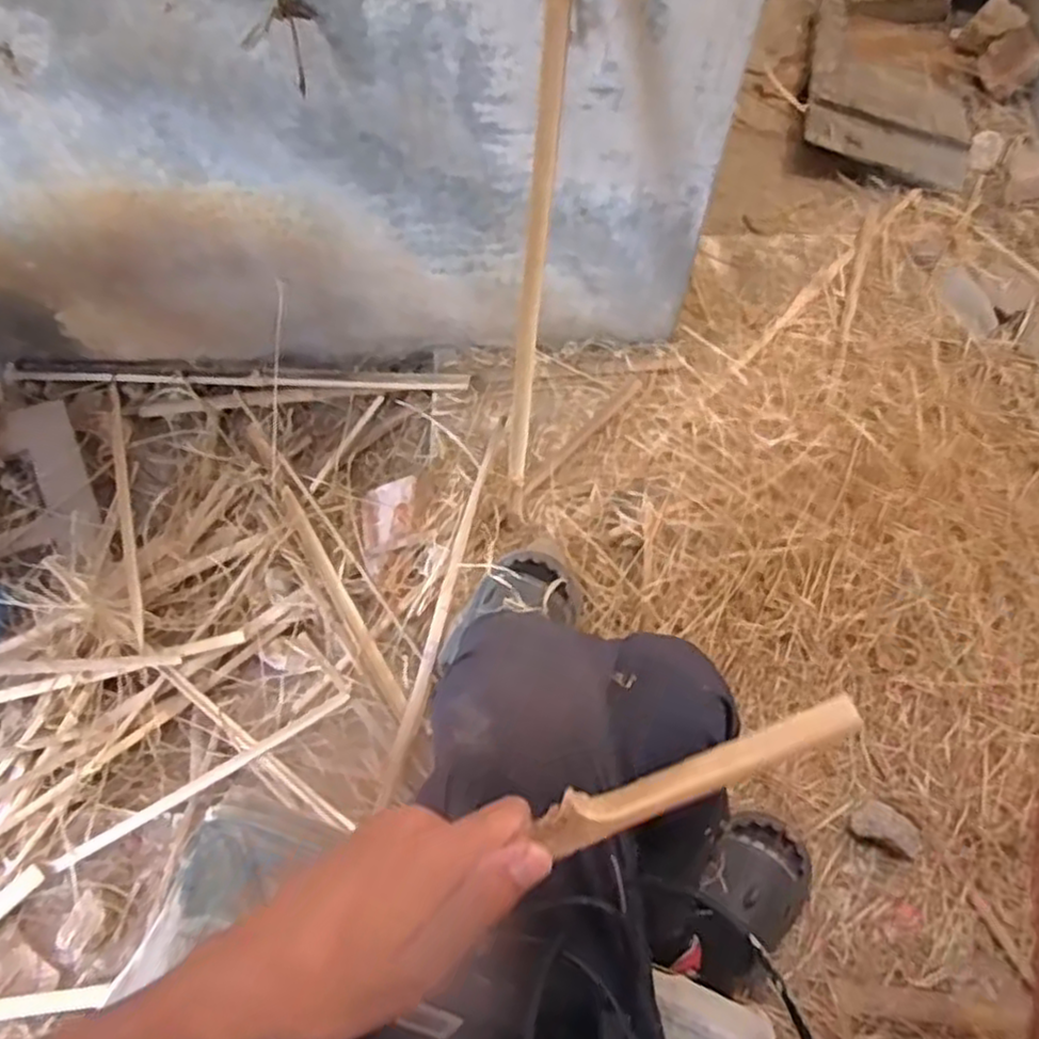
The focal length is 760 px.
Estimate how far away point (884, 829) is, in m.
0.879
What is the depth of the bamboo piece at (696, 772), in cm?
31.8
